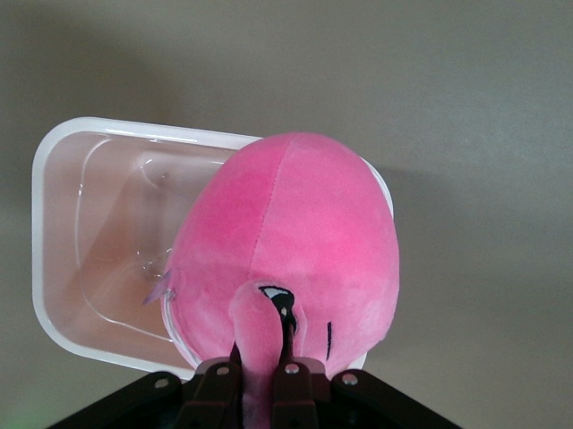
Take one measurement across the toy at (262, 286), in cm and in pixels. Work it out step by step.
Real size ≈ 15.6 cm
Edge pixels: (183, 356), (379, 185)
Apparent size = √((379 − 183)² + (356 − 185)²) = 260 px
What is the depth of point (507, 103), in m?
0.389
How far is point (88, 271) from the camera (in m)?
0.400
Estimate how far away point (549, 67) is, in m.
0.378
